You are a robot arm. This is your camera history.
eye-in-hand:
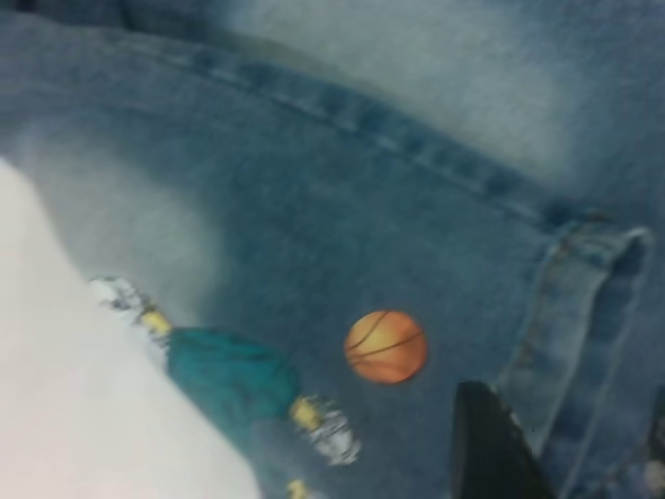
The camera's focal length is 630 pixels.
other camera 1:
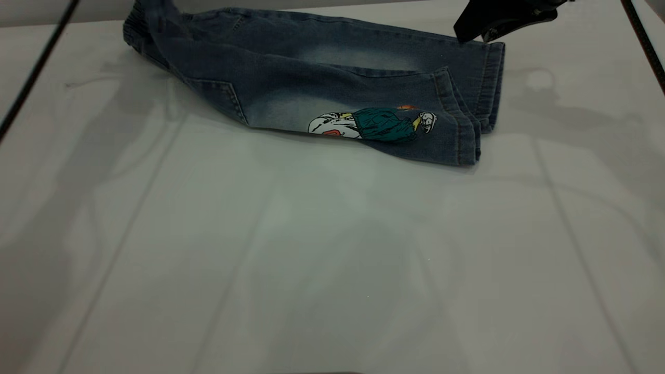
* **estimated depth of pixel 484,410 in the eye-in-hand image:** 109 millimetres
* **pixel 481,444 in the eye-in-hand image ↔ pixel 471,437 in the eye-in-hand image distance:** 3 millimetres
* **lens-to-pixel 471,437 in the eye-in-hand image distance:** 102 millimetres
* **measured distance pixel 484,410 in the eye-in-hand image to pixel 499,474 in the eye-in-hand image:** 19 millimetres
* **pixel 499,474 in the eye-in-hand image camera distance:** 90 millimetres
